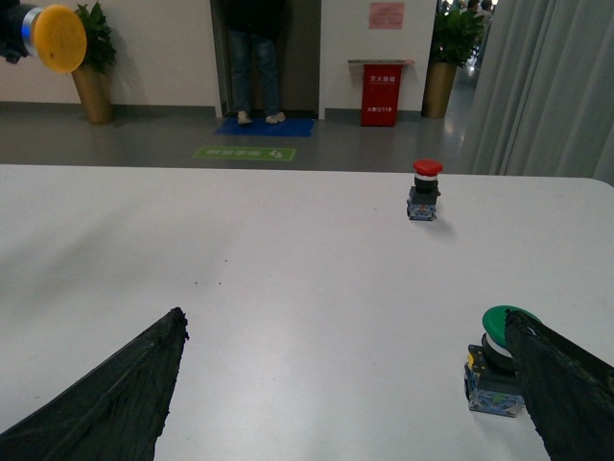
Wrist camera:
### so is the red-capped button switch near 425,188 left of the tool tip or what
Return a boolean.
false

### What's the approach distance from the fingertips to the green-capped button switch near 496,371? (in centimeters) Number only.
9.4

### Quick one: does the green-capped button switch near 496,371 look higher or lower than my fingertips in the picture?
lower

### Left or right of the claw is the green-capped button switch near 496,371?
right

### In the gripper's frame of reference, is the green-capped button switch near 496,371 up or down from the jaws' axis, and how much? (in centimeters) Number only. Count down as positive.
13.1

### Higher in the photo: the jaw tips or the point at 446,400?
the jaw tips

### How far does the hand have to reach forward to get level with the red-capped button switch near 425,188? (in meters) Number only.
0.377

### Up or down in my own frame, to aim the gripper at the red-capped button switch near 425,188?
down

